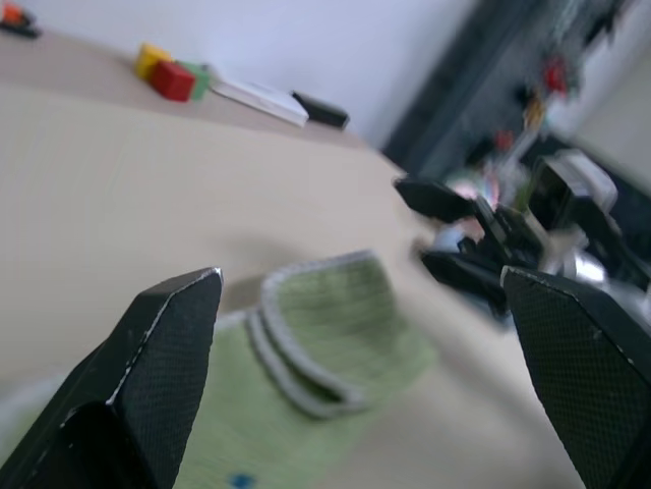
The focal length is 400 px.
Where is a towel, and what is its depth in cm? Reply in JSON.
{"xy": [306, 367], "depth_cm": 24.2}
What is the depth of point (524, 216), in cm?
29.5
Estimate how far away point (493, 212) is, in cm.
30.7
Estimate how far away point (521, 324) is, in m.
0.091
